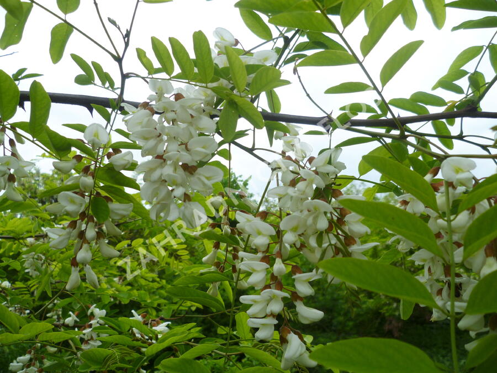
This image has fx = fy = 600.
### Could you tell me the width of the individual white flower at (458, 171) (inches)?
Approx. 0.6 inches.

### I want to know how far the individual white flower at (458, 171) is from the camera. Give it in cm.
Approx. 26.7 centimetres.

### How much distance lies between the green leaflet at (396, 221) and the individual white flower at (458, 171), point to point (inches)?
Approx. 2.0 inches.

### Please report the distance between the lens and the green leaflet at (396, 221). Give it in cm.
Approx. 23.6 centimetres.

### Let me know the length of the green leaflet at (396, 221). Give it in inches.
Approx. 1.8 inches.

